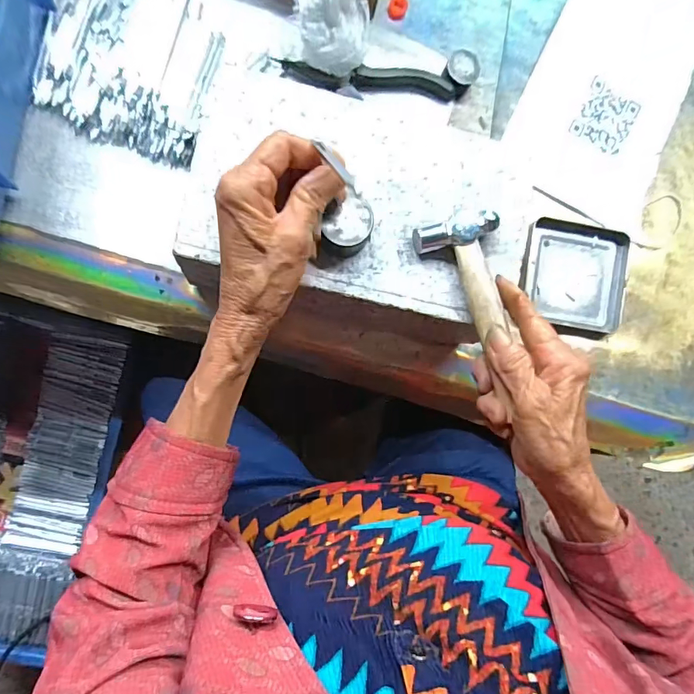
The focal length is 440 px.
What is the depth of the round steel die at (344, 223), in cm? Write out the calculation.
Endpoints: (347, 188), (347, 258)
True size ≈ 4.8 cm
Apparent size = 258 - 188 = 70 px
Distance from the camera = focal length × true size / apparent size = 440 × 4.8 / 70 = 30.2 cm
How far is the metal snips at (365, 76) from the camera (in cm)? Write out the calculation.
Endpoints: (283, 76), (479, 64)
True size ≈ 17.2 cm
Apparent size = √((479 - 283)² + (76 - 64)²) = 196 px
Distance from the camera = focal length × true size / apparent size = 440 × 17.2 / 196 = 38.6 cm
